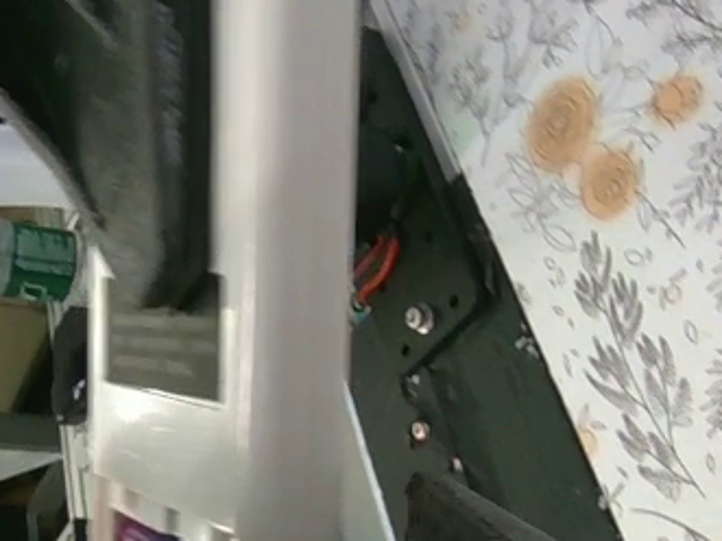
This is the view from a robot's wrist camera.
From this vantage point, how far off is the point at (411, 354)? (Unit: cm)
approx. 48cm
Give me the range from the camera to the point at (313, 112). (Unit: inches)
approx. 5in
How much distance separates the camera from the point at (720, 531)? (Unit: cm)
approx. 34cm
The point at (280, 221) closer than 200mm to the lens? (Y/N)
Y
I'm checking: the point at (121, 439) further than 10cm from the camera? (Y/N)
Y
